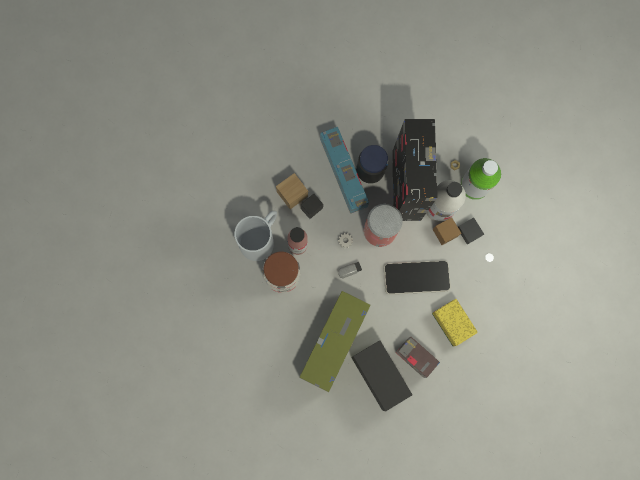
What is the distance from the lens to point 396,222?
1535 millimetres

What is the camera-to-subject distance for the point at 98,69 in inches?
67.05

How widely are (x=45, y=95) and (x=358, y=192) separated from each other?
0.757 m

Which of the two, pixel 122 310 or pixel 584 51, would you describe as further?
pixel 584 51

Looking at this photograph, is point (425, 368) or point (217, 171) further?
point (217, 171)

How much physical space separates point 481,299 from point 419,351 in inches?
7.61

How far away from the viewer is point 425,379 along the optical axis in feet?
5.191

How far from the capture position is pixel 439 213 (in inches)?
62.01

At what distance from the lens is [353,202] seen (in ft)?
5.278

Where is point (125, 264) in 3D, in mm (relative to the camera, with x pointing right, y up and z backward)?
(-429, -54, -1617)

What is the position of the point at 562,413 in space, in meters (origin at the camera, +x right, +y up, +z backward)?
(0.521, -0.373, -1.574)

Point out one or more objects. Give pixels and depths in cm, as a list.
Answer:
- box [417, 357]: 154.5 cm

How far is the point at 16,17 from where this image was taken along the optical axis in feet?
5.655

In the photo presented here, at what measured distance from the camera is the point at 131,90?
5.560 feet

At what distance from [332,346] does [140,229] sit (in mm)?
504

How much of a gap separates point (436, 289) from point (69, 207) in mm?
837

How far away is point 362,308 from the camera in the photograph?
1535 mm
